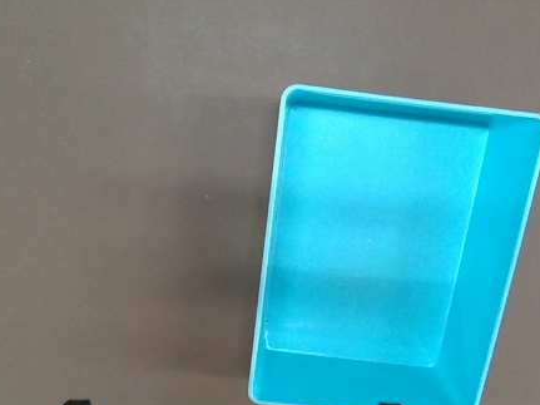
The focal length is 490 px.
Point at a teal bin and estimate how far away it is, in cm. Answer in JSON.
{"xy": [402, 196], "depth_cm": 54.6}
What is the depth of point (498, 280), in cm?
48.0
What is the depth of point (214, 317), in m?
0.589
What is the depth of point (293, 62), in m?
0.511
